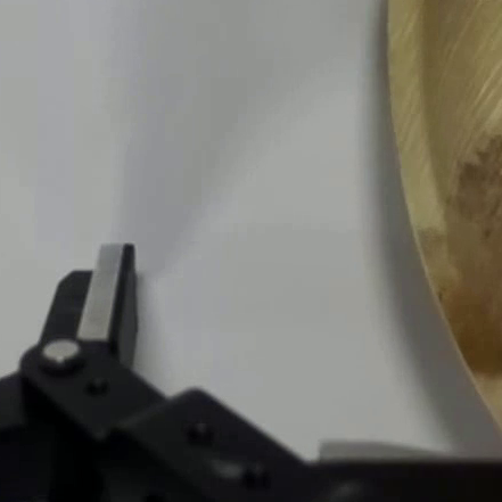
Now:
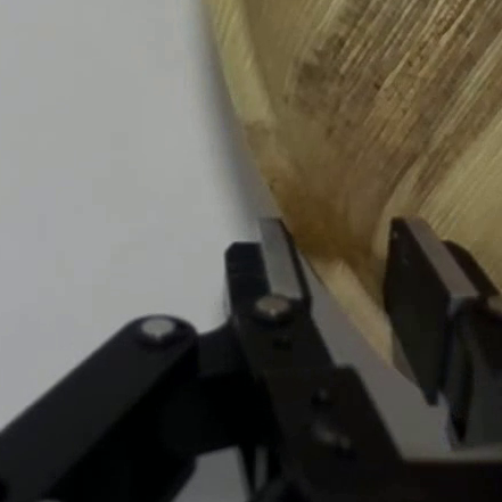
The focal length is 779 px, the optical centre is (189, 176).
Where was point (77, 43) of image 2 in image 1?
[275, 167]
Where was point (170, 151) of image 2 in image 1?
[358, 266]
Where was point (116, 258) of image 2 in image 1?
[305, 369]
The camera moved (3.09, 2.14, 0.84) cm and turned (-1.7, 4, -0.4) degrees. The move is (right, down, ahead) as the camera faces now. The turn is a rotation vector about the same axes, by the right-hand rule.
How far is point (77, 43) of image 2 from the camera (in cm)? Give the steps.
Match in image 1: (275, 167)
Lens distortion: small
Corrected for the turn = (275, 167) rotated by (1.7, -4, 0.4) degrees = (220, 144)
Parallax in x = 220 - 77 = 143 px
Pixels from centre = 220 - 189 = 31 px
Depth = (focal length · move right - pixels from centre · move ahead) / parallax = (779 · 3.09 - 31 · 0.84) / 143 = (2407.11 - 26.04) / 143 = 2381.07 / 143 = 16.7 cm
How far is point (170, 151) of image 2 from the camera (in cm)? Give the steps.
Match in image 1: (358, 266)
Lens distortion: small
Corrected for the turn = (358, 266) rotated by (1.7, -4, 0.4) degrees = (301, 243)
Parallax in x = 301 - 170 = 131 px
Pixels from centre = 301 - 189 = 112 px
Depth = (focal length · move right - pixels from centre · move ahead) / parallax = (779 · 3.09 - 112 · 0.84) / 131 = (2407.11 - 94.08) / 131 = 2313.03 / 131 = 17.7 cm
